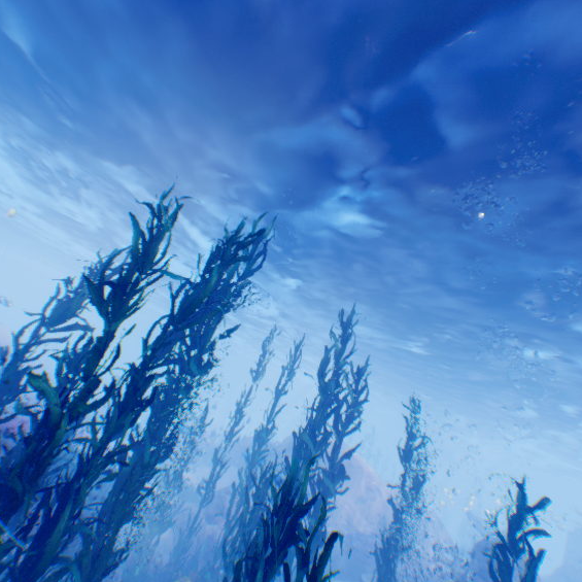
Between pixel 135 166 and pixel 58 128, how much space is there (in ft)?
11.3

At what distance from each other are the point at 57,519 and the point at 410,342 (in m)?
20.5

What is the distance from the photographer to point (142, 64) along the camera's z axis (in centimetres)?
927

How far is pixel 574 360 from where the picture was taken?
1514 cm

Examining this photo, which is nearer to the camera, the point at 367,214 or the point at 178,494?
the point at 367,214

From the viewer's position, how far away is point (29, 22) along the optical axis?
951cm

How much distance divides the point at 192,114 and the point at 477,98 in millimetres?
8093

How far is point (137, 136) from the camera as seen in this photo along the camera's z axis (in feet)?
41.2

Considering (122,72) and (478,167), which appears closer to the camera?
(478,167)

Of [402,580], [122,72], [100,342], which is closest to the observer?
[100,342]

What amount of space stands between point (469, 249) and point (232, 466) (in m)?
22.1

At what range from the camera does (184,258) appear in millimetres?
23894

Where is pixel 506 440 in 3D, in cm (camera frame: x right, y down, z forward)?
(2689, 1850, 4074)

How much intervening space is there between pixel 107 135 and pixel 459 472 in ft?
198

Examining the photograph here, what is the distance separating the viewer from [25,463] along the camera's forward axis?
386 cm

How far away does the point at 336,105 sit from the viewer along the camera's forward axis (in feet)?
26.3

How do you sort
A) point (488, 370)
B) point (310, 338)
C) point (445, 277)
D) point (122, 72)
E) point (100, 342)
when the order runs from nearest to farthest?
point (100, 342), point (122, 72), point (445, 277), point (488, 370), point (310, 338)

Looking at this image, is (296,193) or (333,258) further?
(333,258)

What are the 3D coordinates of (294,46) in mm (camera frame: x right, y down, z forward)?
(78, -5428, 7107)

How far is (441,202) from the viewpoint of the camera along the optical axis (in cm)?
953

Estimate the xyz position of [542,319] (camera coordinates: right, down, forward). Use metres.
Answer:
(10.28, 1.15, 13.11)

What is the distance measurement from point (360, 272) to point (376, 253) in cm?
216

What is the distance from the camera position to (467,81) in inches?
250
